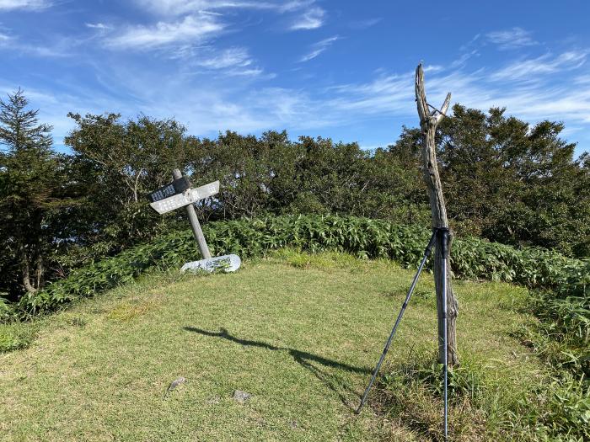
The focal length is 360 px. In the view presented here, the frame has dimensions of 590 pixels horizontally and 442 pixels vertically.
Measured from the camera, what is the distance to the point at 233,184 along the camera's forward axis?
11.0 metres

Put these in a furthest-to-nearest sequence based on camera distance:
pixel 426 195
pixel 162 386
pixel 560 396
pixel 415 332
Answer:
pixel 426 195 > pixel 415 332 > pixel 162 386 > pixel 560 396

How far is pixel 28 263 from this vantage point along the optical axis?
10.5 metres

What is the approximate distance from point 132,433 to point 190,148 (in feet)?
31.7

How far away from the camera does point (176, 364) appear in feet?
11.5

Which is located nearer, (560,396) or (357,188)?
(560,396)

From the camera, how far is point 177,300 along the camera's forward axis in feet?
17.4

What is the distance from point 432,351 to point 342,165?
28.8 feet

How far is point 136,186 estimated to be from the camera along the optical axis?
10.2 m

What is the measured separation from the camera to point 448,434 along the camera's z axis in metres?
2.50

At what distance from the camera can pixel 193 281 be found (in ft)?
20.2

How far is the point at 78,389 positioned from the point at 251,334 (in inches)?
67.7

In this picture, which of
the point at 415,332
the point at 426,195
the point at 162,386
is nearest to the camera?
the point at 162,386

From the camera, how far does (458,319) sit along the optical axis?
4773mm

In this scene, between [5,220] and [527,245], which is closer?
[5,220]

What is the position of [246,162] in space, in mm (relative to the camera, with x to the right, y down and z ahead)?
(-1522, -1827, 11219)

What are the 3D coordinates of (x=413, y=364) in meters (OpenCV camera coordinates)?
(1.05, 1.27, 3.16)

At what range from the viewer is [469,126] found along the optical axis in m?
14.9

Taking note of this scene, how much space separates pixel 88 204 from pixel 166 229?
218cm

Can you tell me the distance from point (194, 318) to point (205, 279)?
5.39 ft

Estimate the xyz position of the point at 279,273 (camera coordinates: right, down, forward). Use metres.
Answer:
(-0.28, 0.96, 6.53)

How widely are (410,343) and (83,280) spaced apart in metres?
6.35

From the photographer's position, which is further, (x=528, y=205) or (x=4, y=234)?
(x=528, y=205)
